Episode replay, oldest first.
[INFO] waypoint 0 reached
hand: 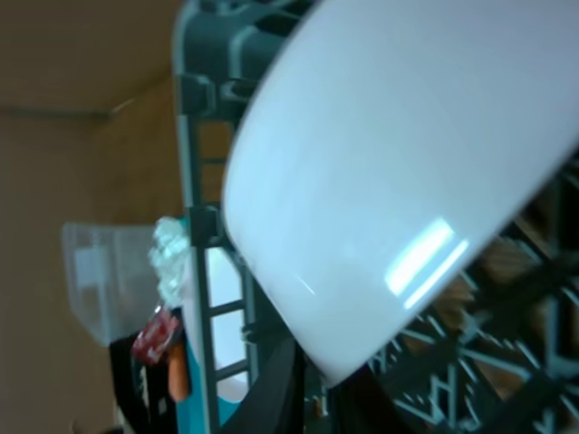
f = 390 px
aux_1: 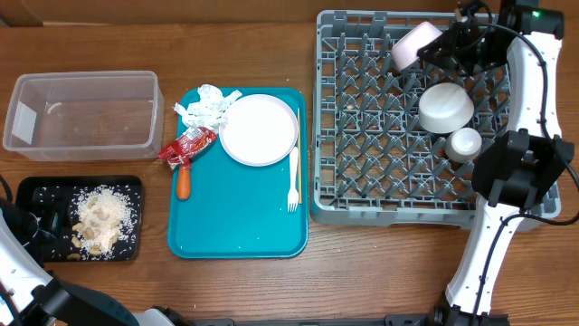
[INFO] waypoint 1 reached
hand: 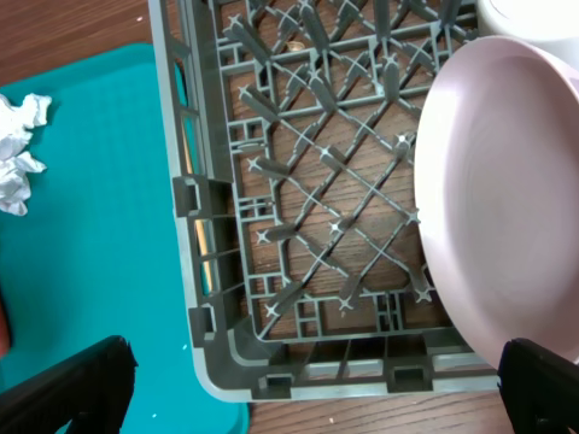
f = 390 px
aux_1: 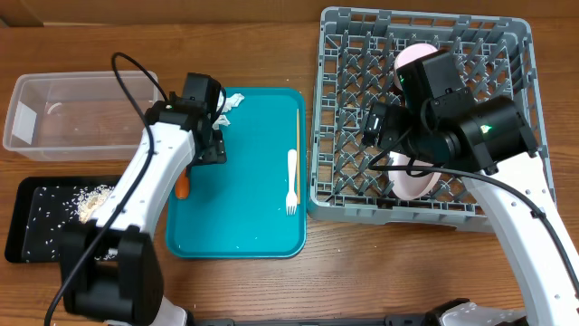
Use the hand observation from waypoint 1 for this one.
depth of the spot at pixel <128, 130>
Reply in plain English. Relative to the camera, the spot at pixel <128, 130> sits at a depth of 40.9 centimetres.
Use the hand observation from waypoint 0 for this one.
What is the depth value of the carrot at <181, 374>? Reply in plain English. The carrot at <181, 374> lies at roughly 59.4 centimetres from the camera.
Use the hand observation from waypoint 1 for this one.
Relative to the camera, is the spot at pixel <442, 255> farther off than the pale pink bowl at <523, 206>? Yep.
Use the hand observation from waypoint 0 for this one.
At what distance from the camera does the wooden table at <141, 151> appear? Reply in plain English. The wooden table at <141, 151> lies at roughly 69.3 centimetres from the camera.
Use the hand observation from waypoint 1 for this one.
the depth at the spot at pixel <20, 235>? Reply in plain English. The spot at pixel <20, 235> lies at roughly 44.7 centimetres from the camera.
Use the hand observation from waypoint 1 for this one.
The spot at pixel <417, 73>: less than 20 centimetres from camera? Nope.
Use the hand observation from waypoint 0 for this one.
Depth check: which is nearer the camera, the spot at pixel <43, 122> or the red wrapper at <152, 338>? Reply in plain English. Weighing the spot at pixel <43, 122> against the red wrapper at <152, 338> for camera distance, the nearer is the red wrapper at <152, 338>.
